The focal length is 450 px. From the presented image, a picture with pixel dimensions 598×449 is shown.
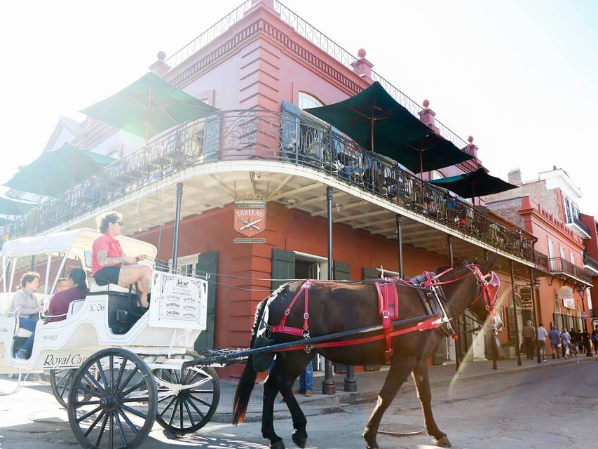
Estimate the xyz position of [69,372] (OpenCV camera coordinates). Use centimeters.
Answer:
(-311, 200, 604)

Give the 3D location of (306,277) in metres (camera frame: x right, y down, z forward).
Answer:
(0.21, 1.45, 12.27)

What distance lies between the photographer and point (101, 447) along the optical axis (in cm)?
415

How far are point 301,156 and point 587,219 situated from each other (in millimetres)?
38585

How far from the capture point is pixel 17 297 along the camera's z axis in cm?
601

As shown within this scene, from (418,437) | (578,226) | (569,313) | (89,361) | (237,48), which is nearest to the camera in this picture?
(89,361)

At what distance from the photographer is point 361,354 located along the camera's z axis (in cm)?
464

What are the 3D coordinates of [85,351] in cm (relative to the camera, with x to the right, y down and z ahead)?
(-251, 149, 526)

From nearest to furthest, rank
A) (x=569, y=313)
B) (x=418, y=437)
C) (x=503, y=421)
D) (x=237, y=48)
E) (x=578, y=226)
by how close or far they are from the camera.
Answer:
1. (x=418, y=437)
2. (x=503, y=421)
3. (x=237, y=48)
4. (x=569, y=313)
5. (x=578, y=226)

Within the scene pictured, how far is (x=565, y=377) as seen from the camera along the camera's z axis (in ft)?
43.2

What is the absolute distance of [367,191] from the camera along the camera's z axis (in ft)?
33.3

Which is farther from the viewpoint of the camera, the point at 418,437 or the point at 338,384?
the point at 338,384

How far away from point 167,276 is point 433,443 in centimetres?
329

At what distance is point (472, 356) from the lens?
19167 millimetres

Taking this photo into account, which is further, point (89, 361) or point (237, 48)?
point (237, 48)

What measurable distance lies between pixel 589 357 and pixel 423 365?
971 inches

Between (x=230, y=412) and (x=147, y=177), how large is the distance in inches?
236

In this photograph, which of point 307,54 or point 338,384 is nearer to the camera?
point 338,384

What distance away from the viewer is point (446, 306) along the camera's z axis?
5.04 meters

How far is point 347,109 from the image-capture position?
1070 centimetres

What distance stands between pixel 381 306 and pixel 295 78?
29.4 ft

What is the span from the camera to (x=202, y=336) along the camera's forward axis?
35.2 ft

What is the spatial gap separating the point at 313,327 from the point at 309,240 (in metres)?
6.94
